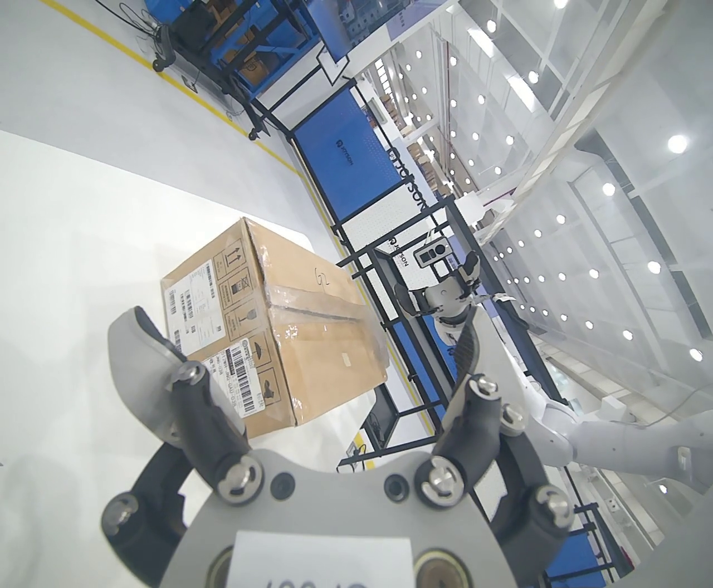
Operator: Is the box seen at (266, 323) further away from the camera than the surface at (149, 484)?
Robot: Yes
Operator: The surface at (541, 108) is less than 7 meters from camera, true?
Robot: Yes
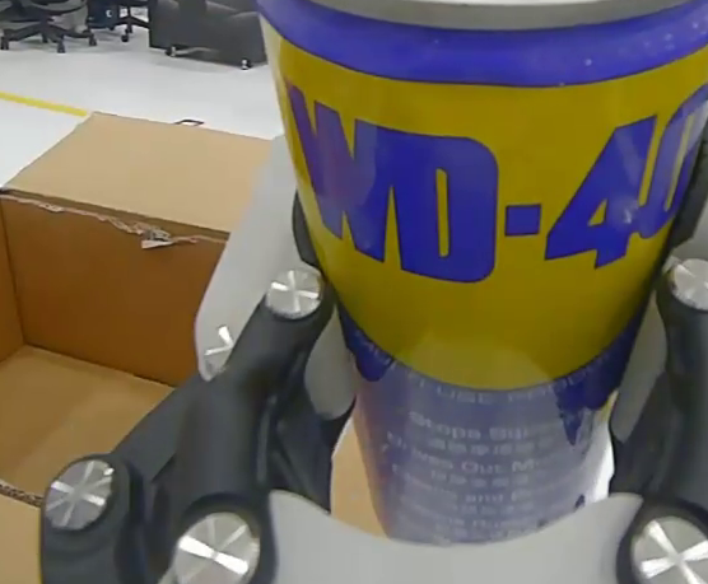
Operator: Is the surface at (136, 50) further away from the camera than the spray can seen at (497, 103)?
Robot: Yes
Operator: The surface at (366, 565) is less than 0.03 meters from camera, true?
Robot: No
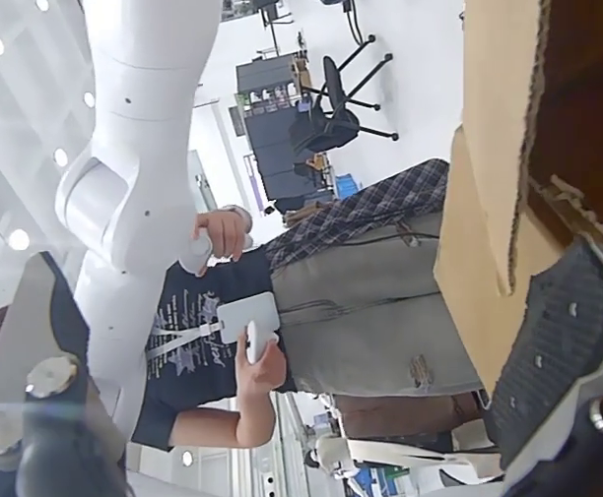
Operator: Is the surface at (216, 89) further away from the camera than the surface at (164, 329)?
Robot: Yes
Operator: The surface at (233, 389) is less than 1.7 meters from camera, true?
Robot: Yes
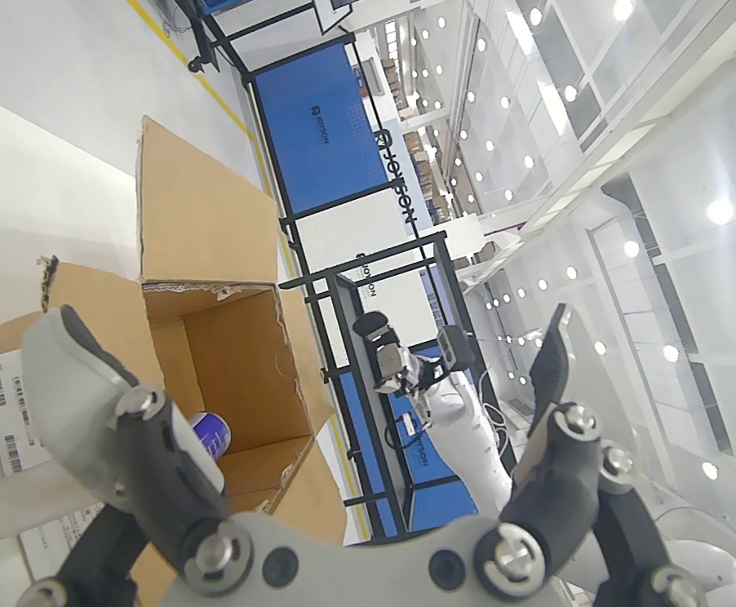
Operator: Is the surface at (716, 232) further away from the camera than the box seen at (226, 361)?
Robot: Yes
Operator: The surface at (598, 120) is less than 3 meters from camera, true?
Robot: No
